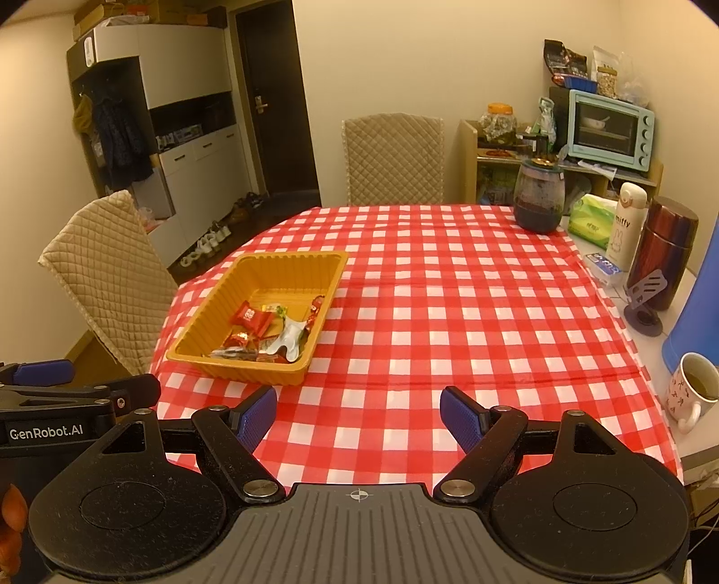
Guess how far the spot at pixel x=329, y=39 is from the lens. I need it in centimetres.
120.2 cm
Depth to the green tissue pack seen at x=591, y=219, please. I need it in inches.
25.4 in
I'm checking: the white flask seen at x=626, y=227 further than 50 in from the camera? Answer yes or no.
no
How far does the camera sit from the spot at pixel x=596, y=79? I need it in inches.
34.7 in
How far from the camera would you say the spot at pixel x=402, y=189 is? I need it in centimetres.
139.5 cm
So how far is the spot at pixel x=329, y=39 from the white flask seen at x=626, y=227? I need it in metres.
1.480 m
